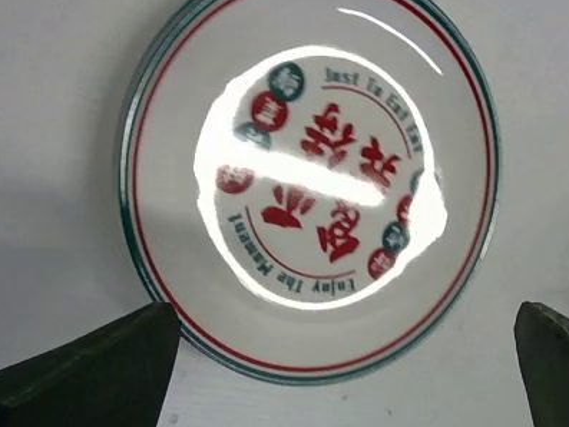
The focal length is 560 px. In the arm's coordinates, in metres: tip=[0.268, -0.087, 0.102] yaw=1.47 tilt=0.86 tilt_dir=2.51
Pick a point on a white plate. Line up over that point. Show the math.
White plate: at (308, 95)
Going straight down, the gripper lands at: (227, 254)
Error right in the picture ≈ 0.037 m
Error up in the picture ≈ 0.067 m
Picture right, in the arm's axes = (cos(yaw), sin(yaw)) = (cos(1.47), sin(1.47)) = (0.101, 0.995)
Picture up, in the arm's axes = (-sin(yaw), cos(yaw)) = (-0.995, 0.101)
Move = error right × picture right + error up × picture up = 0.037 × (0.101, 0.995) + 0.067 × (-0.995, 0.101) = (-0.063, 0.044) m
Goal = tip + move = (0.268, -0.087) + (-0.063, 0.044) = (0.205, -0.043) m
Length of the move = √((-0.063)² + 0.044²) = 0.077 m
Lined up before moving (within 0.02 m)? 0.077 ≥ 0.02, so no
